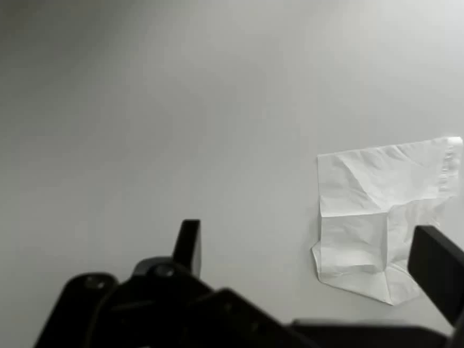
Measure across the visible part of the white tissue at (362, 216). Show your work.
True size ≈ 19.1 cm
Edge pixels: (320, 214), (438, 221)
Size in the image = √((438 - 320)² + (221 - 214)²) = 118 px
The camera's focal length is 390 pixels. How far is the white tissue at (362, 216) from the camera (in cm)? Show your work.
Depth = focal length · true size / size in the image = 390 · 19.1 / 118 = 63.1 cm
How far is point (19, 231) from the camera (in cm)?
57.7
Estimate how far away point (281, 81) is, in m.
0.533
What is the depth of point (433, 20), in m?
0.522
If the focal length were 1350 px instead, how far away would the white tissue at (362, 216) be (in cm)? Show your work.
Depth = focal length · true size / size in the image = 1350 · 19.1 / 118 = 218.5 cm
